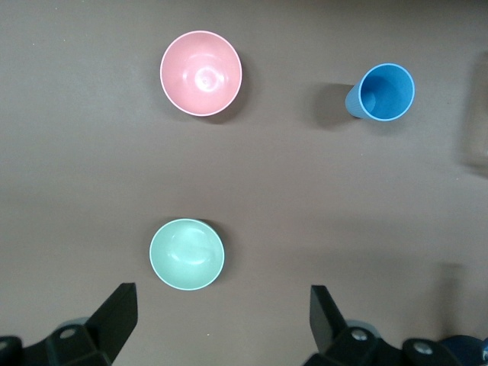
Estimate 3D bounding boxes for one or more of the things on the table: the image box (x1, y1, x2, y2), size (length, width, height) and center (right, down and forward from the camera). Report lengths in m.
1. blue cup: [345, 63, 415, 122]; [0.085, 0.085, 0.102]; [0.214, -0.141, 0.485] m
2. pink bowl: [160, 30, 242, 117]; [0.134, 0.132, 0.044]; [-0.072, -0.187, 0.516] m
3. mint green bowl: [149, 218, 224, 291]; [0.133, 0.128, 0.040]; [-0.107, 0.133, 0.564] m

